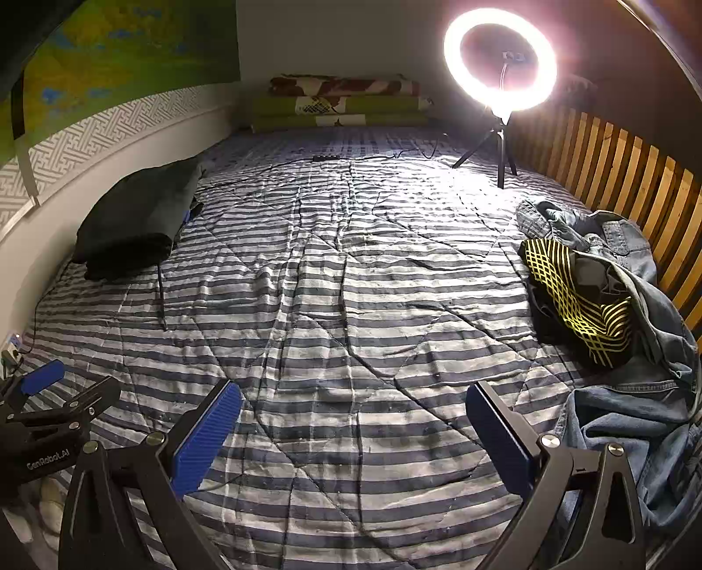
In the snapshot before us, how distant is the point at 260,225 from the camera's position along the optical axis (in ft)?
1.382

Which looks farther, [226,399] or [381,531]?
[381,531]

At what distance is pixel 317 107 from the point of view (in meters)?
1.082

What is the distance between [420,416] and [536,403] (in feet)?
0.372

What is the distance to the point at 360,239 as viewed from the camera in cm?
37.1

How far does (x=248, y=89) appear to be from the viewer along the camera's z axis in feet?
4.173

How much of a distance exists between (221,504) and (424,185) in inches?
23.34

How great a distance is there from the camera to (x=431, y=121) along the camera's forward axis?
1.133m

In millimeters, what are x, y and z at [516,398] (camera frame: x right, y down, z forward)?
(149, 86, 202)

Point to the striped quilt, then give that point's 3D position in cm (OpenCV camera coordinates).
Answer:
[351, 272], at (0.0, -3.8, 32.7)

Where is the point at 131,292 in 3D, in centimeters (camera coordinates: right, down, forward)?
(-34.8, -1.7, 32.6)

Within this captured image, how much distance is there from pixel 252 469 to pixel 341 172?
59.4 cm

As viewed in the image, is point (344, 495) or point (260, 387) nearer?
point (344, 495)

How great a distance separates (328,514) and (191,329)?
243 millimetres

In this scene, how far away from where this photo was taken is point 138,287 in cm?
33.3

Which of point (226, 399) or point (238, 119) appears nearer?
point (226, 399)

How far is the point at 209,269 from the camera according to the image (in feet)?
1.139

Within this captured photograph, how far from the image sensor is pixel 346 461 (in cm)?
18.0
